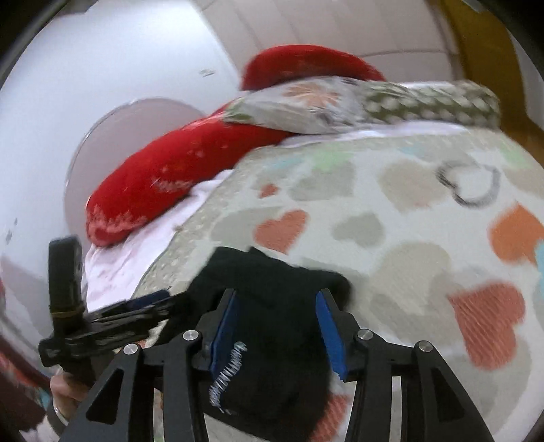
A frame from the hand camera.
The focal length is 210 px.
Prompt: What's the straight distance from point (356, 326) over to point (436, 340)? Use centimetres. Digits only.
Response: 12.0

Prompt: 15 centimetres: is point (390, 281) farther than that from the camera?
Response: yes

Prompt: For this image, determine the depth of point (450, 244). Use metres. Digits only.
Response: 0.172

